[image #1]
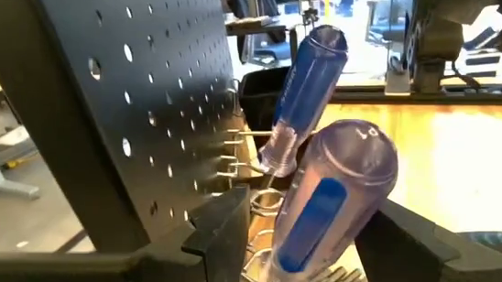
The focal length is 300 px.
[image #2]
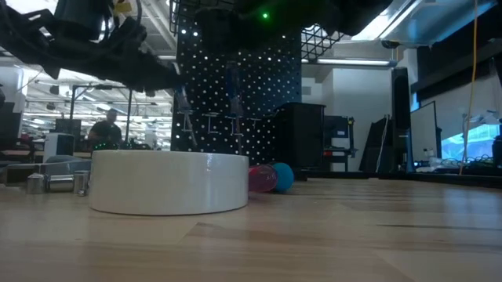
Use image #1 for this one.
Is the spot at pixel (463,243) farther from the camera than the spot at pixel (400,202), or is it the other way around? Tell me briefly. The spot at pixel (400,202).
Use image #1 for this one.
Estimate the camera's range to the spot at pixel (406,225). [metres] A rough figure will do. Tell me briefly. Somewhere near 0.07 meters.
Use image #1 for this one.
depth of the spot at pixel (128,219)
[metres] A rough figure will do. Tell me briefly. Approximately 0.10 meters.
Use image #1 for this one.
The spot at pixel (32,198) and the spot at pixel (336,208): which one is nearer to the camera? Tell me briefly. The spot at pixel (336,208) is closer to the camera.
